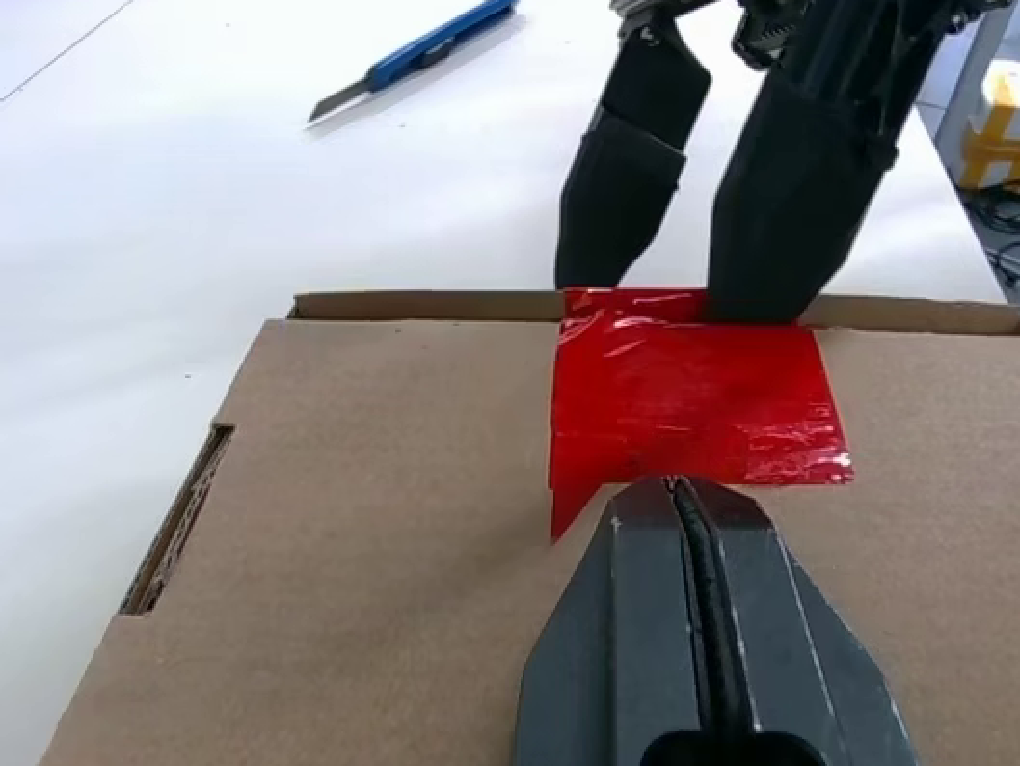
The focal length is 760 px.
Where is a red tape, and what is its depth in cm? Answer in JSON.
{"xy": [662, 394], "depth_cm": 13.1}
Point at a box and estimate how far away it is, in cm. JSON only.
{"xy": [284, 734], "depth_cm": 8.9}
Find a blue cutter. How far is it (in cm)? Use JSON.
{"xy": [417, 56], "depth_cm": 34.1}
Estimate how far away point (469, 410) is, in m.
0.13
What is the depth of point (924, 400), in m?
0.13
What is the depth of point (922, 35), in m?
0.12
